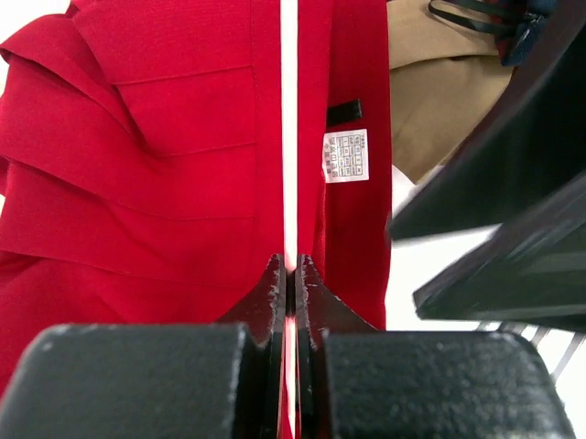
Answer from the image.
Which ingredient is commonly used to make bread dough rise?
Yeast
how far the spot at (115, 166) from the spot at (138, 183)
~0.017 m
i need the depth for the spot at (493, 79)
~0.203 m
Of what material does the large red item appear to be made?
Woven fabric
What's the depth of the spot at (138, 183) in this frame?
~0.239 m
For the log: distance between the spot at (493, 79) and the spot at (429, 269)?
~0.154 m
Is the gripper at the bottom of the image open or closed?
The gripper appears to be closed, or very nearly so.
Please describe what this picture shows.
A dark gripper is positioned over a red item bearing a small white label, with a tan item at the upper right and blurred dark shapes along the right side.
